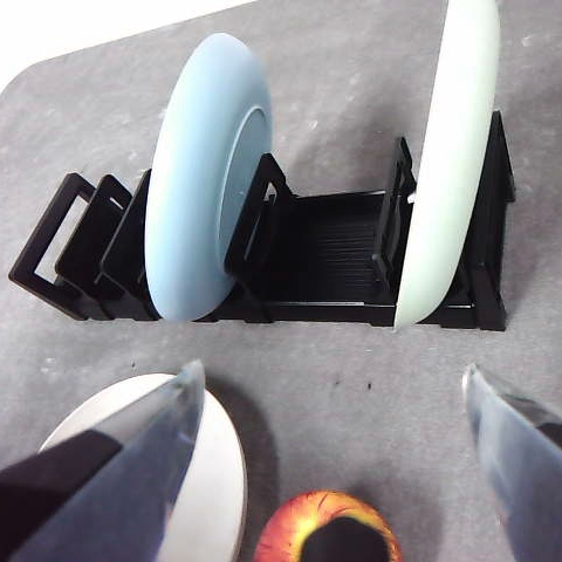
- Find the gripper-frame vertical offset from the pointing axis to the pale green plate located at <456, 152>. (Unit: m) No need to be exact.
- 0.04 m up
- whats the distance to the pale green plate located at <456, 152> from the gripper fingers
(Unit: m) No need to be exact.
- Around 0.13 m
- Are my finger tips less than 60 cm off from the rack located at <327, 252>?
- Yes
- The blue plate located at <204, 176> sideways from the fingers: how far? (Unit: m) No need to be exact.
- 0.07 m to the left
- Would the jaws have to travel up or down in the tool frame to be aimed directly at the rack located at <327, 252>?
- Down
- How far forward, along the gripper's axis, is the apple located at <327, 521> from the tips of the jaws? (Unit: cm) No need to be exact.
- Around 9 cm
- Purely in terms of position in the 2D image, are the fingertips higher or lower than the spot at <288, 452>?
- Higher
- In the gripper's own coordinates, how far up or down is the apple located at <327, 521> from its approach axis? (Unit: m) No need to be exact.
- 0.13 m down
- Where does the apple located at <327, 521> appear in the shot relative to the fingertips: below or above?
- Below
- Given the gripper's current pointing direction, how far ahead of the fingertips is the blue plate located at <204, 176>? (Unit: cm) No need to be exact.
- Around 18 cm
